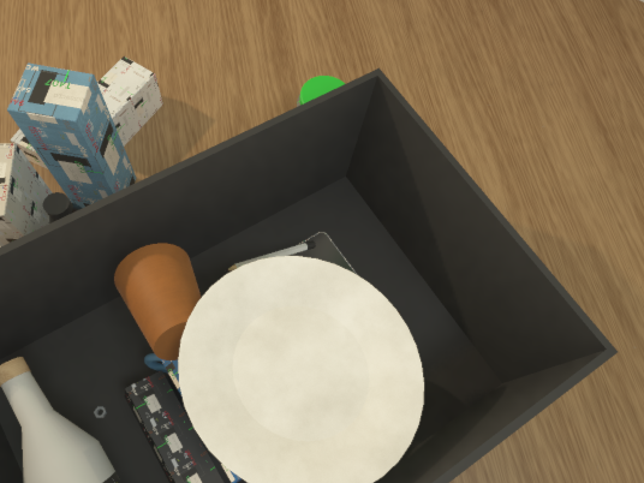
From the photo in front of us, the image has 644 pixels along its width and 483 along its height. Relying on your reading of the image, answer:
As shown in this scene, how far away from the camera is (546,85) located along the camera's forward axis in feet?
3.06

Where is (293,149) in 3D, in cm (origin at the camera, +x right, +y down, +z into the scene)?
(-3.6, -11.3, 62.4)

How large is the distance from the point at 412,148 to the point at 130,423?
19.29 inches

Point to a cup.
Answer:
(159, 294)

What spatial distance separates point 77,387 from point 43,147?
0.30 metres

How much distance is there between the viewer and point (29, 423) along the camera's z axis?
0.46 metres

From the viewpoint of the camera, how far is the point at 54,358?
2.033 ft

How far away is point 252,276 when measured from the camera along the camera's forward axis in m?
0.52

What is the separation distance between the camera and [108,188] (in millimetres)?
651

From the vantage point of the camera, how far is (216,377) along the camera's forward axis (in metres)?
0.46

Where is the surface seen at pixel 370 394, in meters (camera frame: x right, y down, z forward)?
(0.050, 0.158, 0.497)

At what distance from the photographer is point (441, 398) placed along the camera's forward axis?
2.179 ft

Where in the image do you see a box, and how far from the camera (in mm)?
[6, 194], 529 mm

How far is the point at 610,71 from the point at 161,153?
82.4 centimetres

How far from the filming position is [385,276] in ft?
2.39
